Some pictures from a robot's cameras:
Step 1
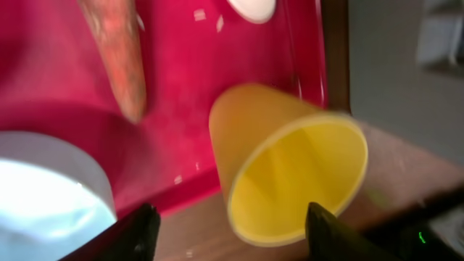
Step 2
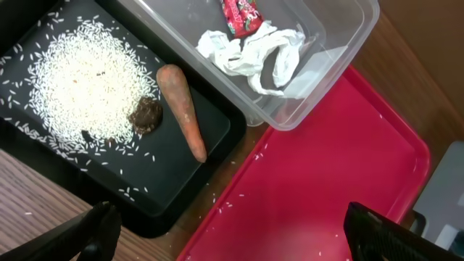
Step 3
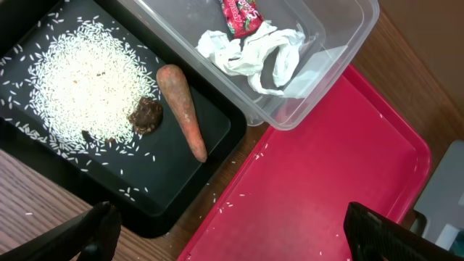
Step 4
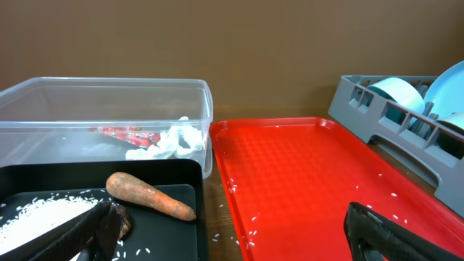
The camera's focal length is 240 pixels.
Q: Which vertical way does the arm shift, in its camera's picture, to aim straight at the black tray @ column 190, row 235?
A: down
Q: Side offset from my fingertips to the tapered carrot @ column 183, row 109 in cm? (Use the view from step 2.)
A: 5.7 centimeters left
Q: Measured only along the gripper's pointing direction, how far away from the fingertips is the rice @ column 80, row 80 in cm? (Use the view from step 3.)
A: around 20.0 centimeters
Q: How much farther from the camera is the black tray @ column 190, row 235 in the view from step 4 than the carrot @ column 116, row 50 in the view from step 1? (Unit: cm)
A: 16.1 centimeters
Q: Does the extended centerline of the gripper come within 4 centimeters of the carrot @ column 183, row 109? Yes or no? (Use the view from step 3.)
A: no
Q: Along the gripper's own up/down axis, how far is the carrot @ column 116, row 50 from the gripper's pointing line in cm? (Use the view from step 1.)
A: 5.7 centimeters up
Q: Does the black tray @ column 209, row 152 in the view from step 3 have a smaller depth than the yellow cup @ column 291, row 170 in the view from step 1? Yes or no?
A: no
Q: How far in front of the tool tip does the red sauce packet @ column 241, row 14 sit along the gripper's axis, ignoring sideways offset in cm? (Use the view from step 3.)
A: around 27.1 centimeters
